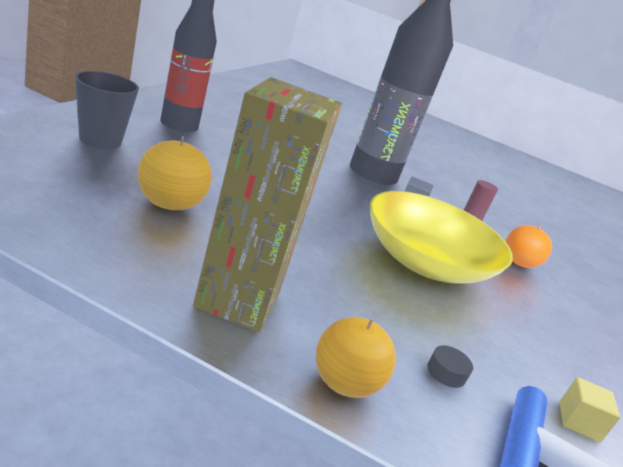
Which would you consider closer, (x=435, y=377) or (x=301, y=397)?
(x=301, y=397)

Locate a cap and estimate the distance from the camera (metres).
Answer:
(450, 366), 0.512 metres

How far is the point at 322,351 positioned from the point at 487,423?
6.60 inches

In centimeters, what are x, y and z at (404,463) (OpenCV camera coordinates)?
(7.0, 17.4, 42.1)

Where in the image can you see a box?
[264,199]

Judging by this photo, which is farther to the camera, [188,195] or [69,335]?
[69,335]

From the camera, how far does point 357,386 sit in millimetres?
435

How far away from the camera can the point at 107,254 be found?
0.534m

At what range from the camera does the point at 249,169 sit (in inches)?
17.13

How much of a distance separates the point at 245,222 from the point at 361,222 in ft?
1.090

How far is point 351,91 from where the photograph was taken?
1.413 meters

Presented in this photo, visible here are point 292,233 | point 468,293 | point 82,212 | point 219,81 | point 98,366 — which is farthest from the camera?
point 98,366

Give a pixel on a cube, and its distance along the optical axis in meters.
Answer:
(589, 409), 0.498 meters

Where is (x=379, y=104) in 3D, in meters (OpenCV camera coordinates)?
(0.106, -0.201, 0.867)

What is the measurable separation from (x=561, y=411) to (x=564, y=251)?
430 millimetres

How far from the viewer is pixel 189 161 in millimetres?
604

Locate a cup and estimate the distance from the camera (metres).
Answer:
[103, 107], 0.687 metres

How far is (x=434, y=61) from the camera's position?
82.0 centimetres

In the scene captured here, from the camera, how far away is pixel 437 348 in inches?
20.93

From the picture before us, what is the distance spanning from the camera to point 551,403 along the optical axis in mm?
539

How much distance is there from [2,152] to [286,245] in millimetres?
397
